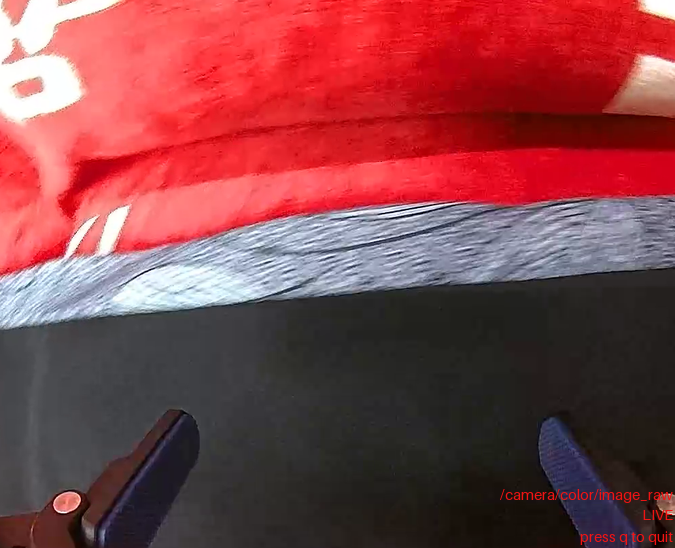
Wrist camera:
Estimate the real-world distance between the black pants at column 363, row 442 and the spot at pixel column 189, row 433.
roughly 7.0 cm

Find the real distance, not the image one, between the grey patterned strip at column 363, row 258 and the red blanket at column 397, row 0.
roughly 9.6 cm

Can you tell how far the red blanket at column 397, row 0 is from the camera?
roughly 11.7 cm

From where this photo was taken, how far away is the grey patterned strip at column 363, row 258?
roughly 15.9 cm

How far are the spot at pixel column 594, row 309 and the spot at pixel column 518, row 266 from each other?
roughly 3.6 cm

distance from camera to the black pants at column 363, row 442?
roughly 15.0 cm

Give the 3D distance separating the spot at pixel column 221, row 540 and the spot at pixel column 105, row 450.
roughly 7.3 cm

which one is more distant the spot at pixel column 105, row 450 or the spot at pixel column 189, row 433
the spot at pixel column 105, row 450

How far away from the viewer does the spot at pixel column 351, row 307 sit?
roughly 16.2 cm

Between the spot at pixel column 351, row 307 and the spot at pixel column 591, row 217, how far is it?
roughly 10.3 cm

